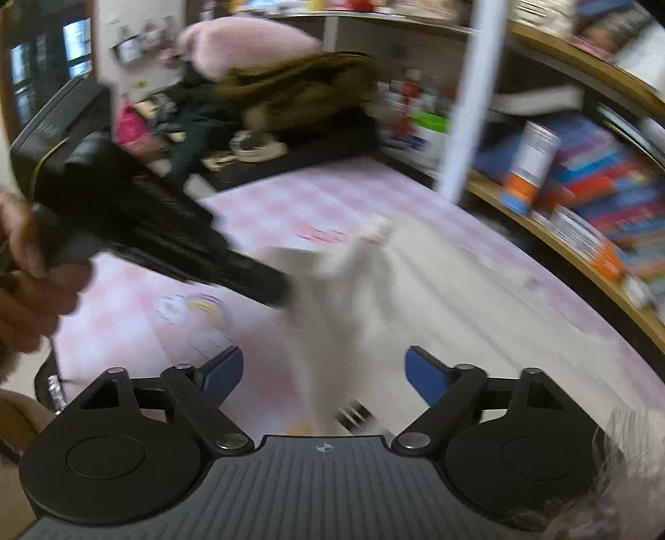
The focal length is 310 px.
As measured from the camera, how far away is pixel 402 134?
1.800 ft

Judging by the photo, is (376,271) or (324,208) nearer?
(376,271)

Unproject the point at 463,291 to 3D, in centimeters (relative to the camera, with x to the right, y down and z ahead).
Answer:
(16.3, 1.5, 33.3)

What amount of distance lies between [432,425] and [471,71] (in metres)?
0.474

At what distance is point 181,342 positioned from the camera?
0.773 feet

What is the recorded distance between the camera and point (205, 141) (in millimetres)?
459

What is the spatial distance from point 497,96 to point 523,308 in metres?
0.320

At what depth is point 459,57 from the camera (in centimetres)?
50.8

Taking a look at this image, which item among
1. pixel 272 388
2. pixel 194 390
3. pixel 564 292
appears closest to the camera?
pixel 194 390

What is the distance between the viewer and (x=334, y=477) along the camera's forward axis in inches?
1.85

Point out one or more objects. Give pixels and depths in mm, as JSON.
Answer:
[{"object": "pink pillow", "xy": [245, 46], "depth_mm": 448}]

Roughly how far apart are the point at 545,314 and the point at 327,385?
30.3cm

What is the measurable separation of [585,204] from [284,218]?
47.1 centimetres

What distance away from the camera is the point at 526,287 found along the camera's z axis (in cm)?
35.8

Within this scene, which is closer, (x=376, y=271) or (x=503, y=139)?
(x=376, y=271)

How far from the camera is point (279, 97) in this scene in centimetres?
40.5

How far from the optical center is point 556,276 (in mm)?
395

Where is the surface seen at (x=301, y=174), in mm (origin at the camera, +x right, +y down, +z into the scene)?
(-32, -162, 467)
